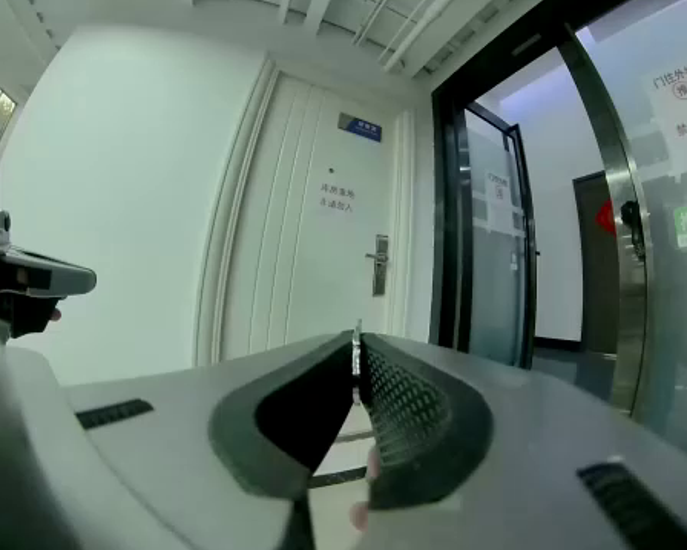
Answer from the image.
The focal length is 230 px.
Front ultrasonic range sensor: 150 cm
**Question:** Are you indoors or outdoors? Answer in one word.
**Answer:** Indoors

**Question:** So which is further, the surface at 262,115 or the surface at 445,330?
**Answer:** the surface at 445,330

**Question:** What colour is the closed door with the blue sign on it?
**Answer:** The closed door is white.

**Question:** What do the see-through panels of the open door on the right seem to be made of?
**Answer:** They seem to be made of glass.

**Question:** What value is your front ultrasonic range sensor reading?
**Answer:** My front ultrasonic range sensor is reading 150 cm.

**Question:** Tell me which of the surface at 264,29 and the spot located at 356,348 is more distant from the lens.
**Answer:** the surface at 264,29

